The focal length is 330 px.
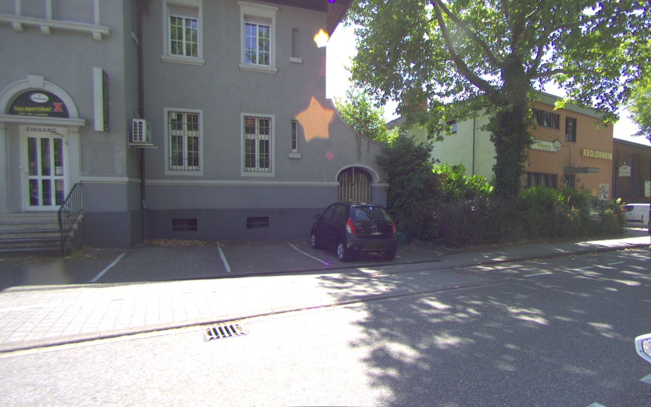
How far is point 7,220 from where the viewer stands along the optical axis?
8575 millimetres

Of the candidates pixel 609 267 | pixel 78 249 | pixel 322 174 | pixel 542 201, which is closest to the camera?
pixel 609 267

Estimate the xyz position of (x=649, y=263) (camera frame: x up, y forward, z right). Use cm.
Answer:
(-149, 907, 874)

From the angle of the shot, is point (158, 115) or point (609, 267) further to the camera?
point (158, 115)

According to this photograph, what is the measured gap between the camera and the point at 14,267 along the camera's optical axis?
710 cm

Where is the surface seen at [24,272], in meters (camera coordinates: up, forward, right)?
(-1.28, 6.66, -6.05)

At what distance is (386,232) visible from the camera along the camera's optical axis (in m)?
8.83

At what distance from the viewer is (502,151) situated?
504 inches

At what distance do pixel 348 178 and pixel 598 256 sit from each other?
28.2 ft

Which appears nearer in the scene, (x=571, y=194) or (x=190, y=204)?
(x=190, y=204)

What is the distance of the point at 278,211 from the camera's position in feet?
40.7

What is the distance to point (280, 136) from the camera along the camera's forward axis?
1239 cm

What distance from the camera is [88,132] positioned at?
9321 millimetres

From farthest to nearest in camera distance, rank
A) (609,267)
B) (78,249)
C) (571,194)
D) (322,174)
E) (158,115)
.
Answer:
(571,194) > (322,174) > (158,115) > (78,249) > (609,267)

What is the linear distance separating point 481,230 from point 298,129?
291 inches

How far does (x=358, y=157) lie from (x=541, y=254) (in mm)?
6967

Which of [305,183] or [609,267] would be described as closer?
[609,267]

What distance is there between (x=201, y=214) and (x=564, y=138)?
21.5m

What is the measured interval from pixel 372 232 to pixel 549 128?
1720 cm

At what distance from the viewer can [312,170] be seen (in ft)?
41.9

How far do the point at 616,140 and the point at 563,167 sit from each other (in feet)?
63.9

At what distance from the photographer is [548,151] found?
1987cm

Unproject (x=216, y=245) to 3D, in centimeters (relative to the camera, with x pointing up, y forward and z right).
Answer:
(-119, 1048, -349)
